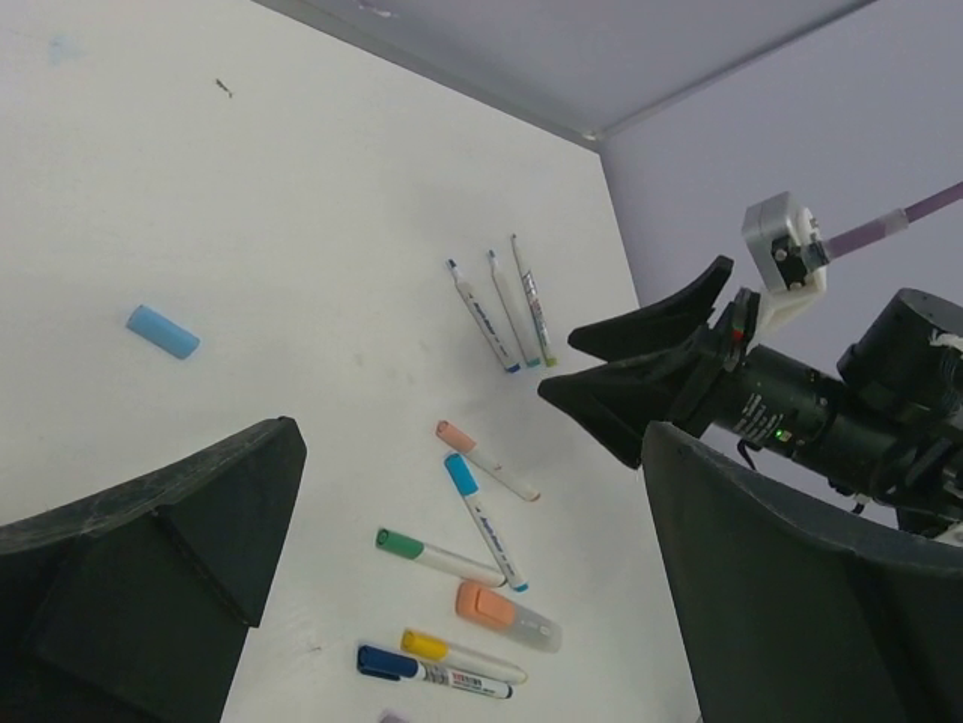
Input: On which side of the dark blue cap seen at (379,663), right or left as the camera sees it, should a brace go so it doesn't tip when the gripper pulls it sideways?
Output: right
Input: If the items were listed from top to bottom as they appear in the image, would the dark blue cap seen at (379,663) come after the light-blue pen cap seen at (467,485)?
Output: yes
